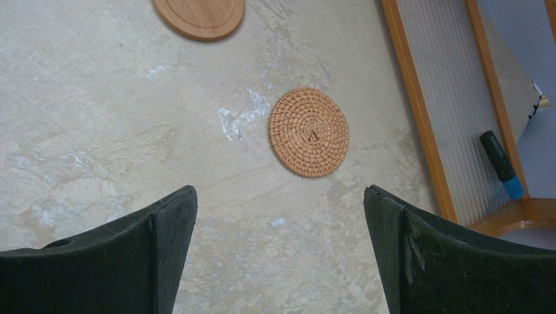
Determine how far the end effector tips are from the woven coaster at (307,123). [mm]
about 174 millimeters
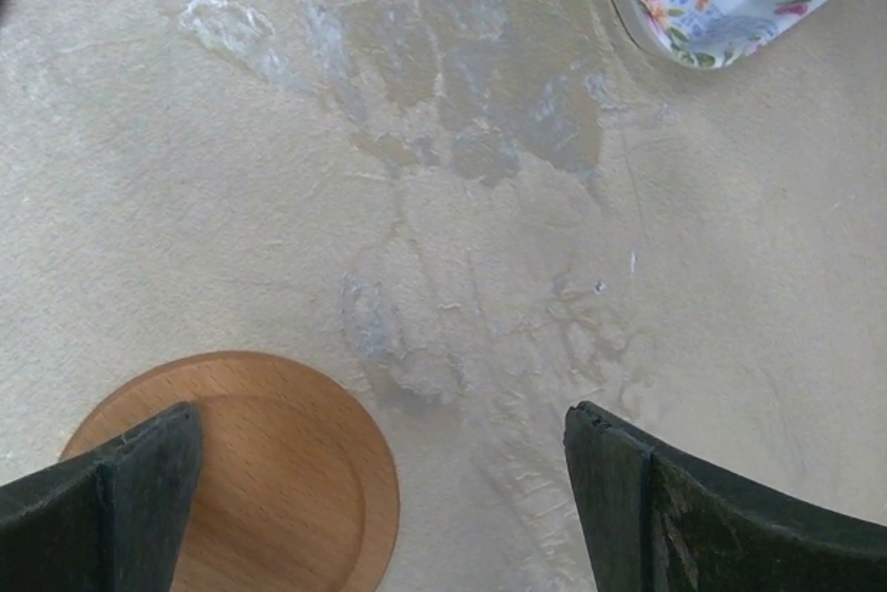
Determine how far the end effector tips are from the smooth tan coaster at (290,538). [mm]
about 47 millimeters
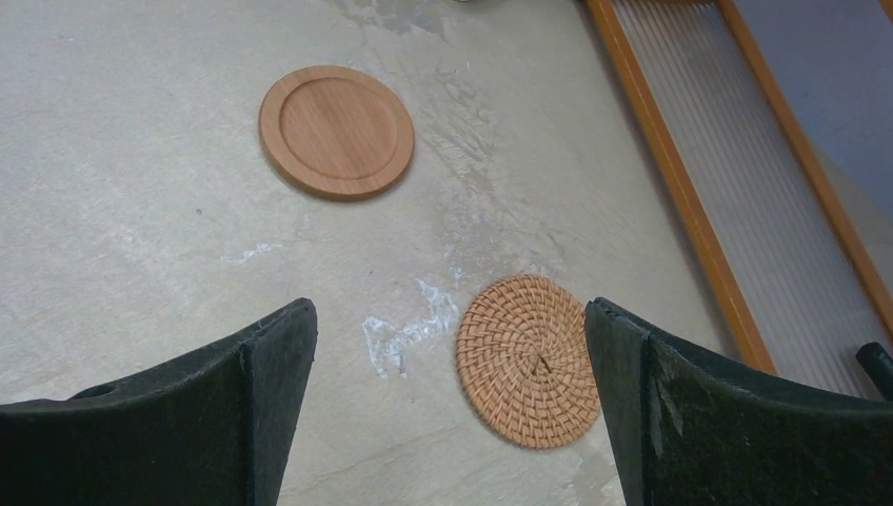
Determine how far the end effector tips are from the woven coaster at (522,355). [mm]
about 126 millimeters
